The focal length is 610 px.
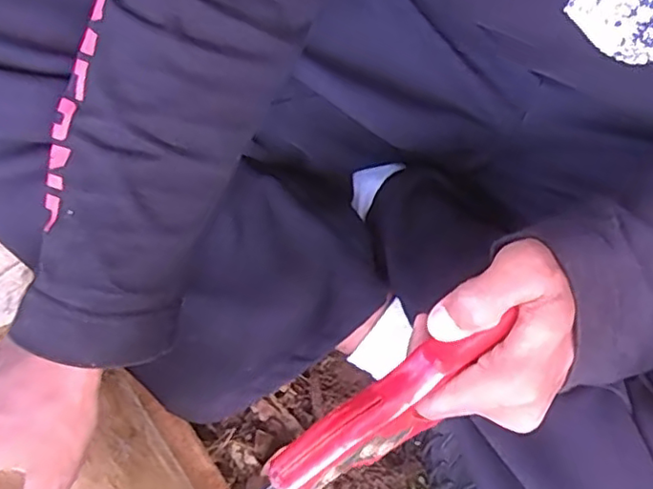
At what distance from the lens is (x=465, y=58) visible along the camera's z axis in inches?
16.73

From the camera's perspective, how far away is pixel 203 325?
1.457 ft

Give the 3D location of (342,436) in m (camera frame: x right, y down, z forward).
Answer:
(0.007, 0.085, 0.265)

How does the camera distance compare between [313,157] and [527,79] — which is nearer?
[527,79]

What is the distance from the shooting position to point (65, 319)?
315mm

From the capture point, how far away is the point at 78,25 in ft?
1.260

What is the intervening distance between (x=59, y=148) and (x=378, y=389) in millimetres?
219

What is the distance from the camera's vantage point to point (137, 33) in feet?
1.033

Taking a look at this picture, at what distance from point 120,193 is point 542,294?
0.213 meters

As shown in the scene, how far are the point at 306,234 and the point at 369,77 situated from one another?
0.380ft

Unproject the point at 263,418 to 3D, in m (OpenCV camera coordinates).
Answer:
(-0.050, 0.142, 0.489)

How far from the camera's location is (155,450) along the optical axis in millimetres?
389

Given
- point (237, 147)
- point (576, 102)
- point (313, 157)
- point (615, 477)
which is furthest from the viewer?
point (313, 157)

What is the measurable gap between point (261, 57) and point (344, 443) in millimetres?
206

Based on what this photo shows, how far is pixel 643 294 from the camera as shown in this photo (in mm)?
282

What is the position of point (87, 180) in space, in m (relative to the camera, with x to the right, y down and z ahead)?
(-0.125, -0.033, 0.326)

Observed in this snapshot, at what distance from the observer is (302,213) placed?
1.378ft

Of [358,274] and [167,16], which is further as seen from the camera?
[358,274]

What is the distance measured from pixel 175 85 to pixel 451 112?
20.2 cm

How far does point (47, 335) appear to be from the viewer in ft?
1.044

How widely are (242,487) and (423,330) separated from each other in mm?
247

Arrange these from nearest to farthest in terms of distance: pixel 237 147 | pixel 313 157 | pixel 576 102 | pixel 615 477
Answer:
pixel 615 477, pixel 237 147, pixel 576 102, pixel 313 157

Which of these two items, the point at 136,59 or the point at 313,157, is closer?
the point at 136,59
